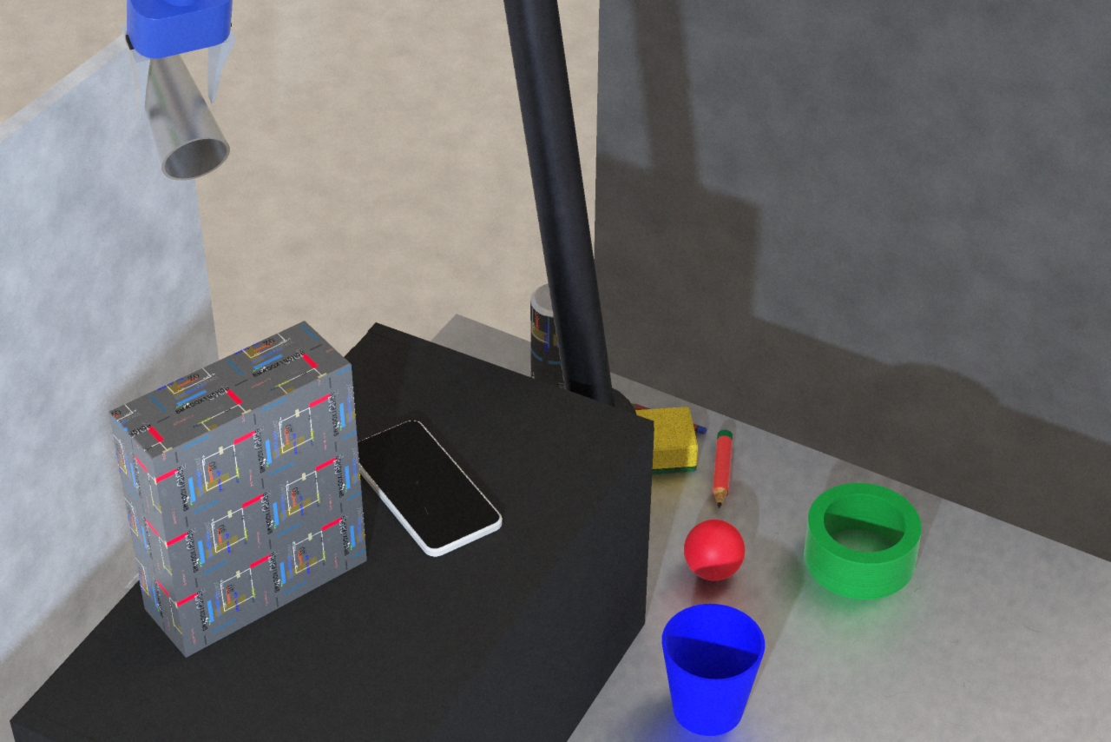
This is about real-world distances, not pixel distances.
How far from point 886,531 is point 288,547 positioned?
2.182ft

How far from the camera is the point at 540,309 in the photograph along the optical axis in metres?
2.060

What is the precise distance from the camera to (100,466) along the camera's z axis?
240.0cm

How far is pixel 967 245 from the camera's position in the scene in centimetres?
227.9

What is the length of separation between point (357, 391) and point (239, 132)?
2038 mm

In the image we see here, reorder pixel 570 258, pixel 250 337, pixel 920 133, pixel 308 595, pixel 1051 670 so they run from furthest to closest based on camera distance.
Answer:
1. pixel 250 337
2. pixel 920 133
3. pixel 1051 670
4. pixel 570 258
5. pixel 308 595

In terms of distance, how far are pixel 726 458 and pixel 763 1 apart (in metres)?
0.501

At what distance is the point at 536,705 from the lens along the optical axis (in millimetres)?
1723

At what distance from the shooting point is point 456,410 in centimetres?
178.6

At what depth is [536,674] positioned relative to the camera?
1.698 m

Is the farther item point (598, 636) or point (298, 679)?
point (598, 636)

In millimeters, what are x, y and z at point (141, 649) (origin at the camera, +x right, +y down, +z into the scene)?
(-310, 208, 1586)

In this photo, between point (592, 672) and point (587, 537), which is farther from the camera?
point (592, 672)

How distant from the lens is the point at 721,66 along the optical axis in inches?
90.84

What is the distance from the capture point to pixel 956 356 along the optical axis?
237.9cm

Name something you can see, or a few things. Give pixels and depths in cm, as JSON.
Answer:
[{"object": "box", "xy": [242, 485], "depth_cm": 151.6}]

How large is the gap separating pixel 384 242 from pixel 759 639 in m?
1.827

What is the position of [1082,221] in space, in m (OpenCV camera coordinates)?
(0.544, -0.154, 2.185)
